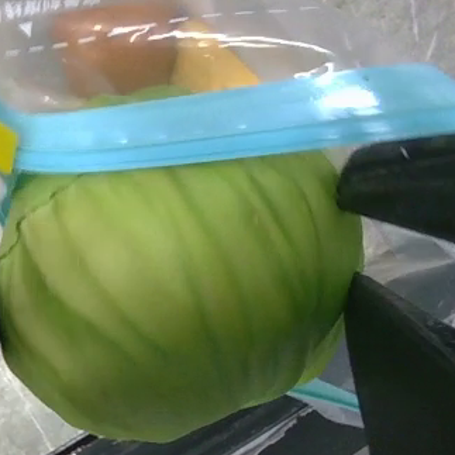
Set the gripper width for the round green cabbage at x=178, y=268: how wide is it (meters)?
0.074 m.
Find the distance between the round green cabbage at x=178, y=268 and the camera. (in meters)
0.113 m.
